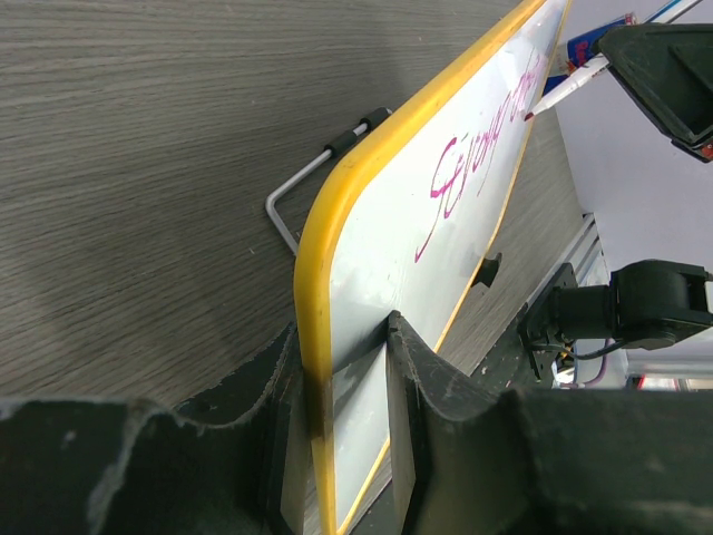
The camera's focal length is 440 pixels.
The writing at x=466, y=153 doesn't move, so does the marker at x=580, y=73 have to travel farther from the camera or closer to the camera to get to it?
closer
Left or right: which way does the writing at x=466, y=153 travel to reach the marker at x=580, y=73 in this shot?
right
